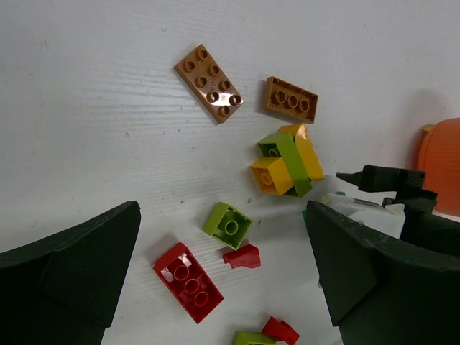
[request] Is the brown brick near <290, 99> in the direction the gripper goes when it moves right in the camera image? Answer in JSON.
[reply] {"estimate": "yes"}
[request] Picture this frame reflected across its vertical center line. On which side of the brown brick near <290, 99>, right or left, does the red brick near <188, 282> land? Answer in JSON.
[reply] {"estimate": "right"}
